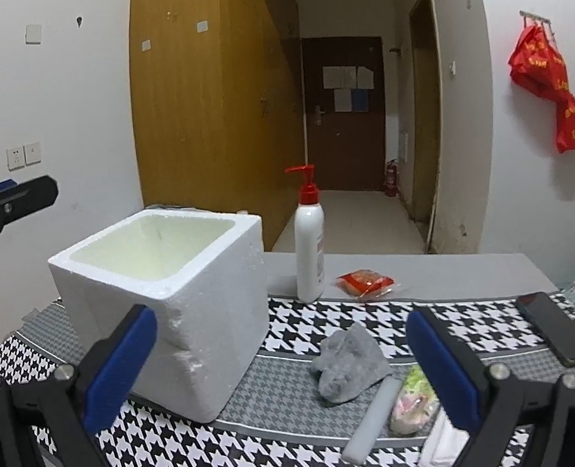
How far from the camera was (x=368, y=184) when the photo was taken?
3844 millimetres

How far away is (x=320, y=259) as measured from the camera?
0.431m

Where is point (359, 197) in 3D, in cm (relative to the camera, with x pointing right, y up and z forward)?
(89.7, 44.9, 364.9)

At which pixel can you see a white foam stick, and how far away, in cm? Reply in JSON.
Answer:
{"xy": [371, 418], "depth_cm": 23.7}

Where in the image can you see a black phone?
(556, 331)

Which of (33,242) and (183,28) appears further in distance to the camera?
(183,28)

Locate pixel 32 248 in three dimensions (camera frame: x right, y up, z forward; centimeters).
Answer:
(-103.6, -7.5, 89.4)

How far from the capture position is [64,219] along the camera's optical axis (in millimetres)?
1070

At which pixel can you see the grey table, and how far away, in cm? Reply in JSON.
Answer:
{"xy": [450, 274], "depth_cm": 48.0}

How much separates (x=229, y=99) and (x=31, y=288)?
51.53 inches

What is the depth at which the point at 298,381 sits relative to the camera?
0.304 meters

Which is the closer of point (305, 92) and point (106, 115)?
point (106, 115)

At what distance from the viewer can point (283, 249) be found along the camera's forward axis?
7.790 ft

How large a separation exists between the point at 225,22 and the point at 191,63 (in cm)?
28.7

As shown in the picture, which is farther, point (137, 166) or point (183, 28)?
point (137, 166)

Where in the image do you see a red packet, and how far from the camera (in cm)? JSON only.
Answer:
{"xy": [365, 282], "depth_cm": 44.5}

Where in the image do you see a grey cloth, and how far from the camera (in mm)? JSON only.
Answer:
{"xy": [351, 362], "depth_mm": 295}

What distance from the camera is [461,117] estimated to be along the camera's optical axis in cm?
139.7

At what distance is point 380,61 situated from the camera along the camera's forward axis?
319.6cm

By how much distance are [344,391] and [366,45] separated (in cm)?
393.2

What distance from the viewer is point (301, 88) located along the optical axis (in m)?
3.453

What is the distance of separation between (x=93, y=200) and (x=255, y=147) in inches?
41.98
